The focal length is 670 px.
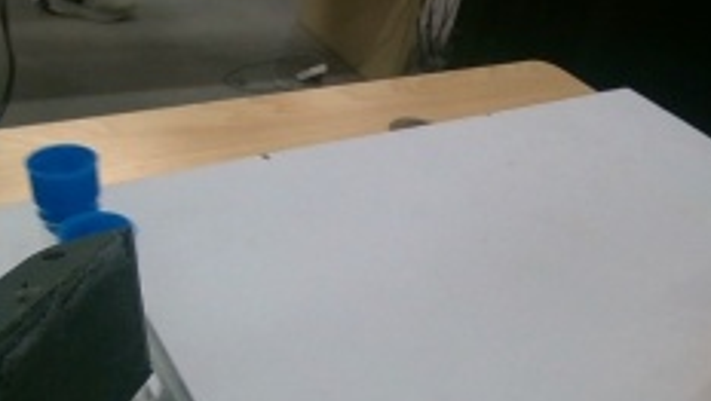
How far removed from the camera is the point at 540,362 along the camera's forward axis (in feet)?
1.04

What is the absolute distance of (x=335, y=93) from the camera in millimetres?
555

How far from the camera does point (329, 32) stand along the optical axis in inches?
87.56

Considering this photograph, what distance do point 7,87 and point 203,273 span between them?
56.26 inches

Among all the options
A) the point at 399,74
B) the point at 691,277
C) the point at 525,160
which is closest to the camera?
the point at 691,277

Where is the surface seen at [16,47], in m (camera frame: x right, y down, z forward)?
(-0.897, -0.405, 1.853)

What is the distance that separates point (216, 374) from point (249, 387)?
1.5 centimetres

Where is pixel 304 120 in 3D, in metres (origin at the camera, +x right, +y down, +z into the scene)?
(-0.037, -0.059, 0.507)

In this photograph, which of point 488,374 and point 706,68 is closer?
point 488,374

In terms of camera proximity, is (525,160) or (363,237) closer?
(363,237)

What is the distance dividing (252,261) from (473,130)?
0.23 m

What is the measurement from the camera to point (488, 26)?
1.49 meters

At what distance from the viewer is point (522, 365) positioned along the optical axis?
31.4cm

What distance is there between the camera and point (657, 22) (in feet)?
4.15

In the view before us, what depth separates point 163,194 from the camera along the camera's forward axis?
0.37m

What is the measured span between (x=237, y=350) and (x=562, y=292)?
0.18 meters

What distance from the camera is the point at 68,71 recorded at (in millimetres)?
1805

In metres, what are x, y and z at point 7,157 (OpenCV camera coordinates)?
(-0.204, -0.025, 0.406)

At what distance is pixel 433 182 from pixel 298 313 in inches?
6.15

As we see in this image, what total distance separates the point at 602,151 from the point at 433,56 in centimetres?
152.1

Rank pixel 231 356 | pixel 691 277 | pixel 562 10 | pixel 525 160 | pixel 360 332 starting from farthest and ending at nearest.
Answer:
pixel 562 10 → pixel 525 160 → pixel 691 277 → pixel 360 332 → pixel 231 356

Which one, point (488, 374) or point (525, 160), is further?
point (525, 160)

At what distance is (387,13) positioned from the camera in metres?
1.93
